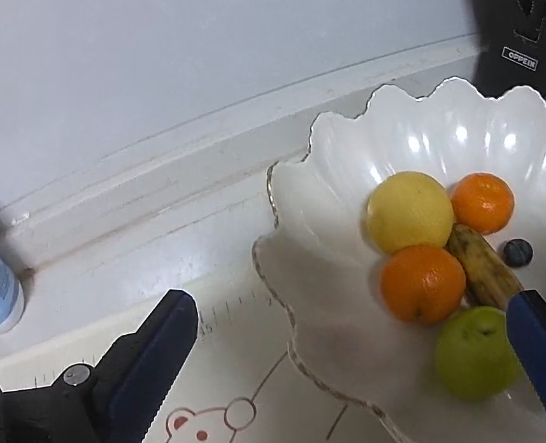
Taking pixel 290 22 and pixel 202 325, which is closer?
pixel 202 325

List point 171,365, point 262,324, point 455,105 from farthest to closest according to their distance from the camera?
point 455,105, point 262,324, point 171,365

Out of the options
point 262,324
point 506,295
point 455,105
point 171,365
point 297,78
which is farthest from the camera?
point 297,78

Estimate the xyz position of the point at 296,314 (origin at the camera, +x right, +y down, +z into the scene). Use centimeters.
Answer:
(1.0, 4.5, 18.6)

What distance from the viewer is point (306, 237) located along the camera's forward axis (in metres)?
0.242

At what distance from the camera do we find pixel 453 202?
243 mm

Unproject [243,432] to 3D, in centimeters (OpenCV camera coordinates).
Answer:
(-2.2, 12.0, 20.2)

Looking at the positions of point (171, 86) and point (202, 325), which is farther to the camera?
point (171, 86)

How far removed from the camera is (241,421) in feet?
0.679

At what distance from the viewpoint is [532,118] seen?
25.6 centimetres

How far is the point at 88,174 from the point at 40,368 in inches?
6.31

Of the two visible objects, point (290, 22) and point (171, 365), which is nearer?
point (171, 365)

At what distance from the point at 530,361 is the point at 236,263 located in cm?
22.4

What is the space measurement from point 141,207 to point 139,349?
0.258 m

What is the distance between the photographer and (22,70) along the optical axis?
22.8 centimetres

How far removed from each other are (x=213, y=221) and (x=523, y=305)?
0.853ft

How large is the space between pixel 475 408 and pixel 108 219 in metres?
0.305

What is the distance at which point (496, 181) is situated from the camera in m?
0.233

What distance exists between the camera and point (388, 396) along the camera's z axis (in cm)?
16.5

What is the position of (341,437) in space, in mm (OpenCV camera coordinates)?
(32, 120, 190)

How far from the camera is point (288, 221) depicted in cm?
23.1

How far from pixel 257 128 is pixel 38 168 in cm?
19.1

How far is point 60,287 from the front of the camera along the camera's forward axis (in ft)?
0.981
